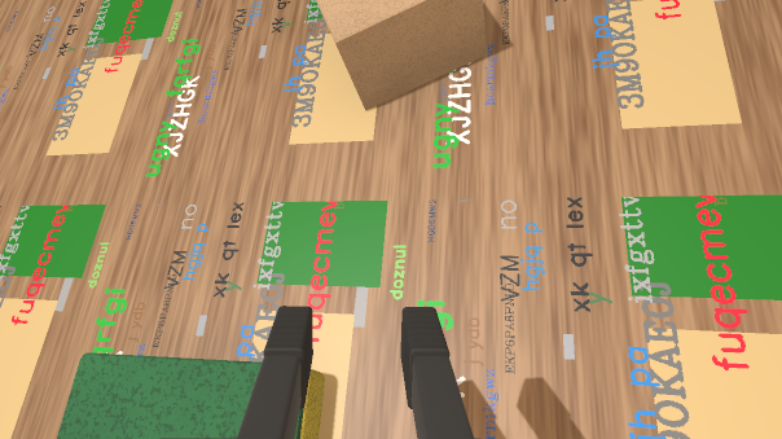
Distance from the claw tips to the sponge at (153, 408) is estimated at 5.7 inches.
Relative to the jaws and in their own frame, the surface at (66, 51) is 8.8 inches left, 3.1 inches up and 11.7 inches forward.
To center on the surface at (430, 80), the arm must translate right.
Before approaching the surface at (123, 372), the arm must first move 4.2 inches left and 2.8 inches down.
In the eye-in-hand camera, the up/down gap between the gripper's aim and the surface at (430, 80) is 2.3 inches up.
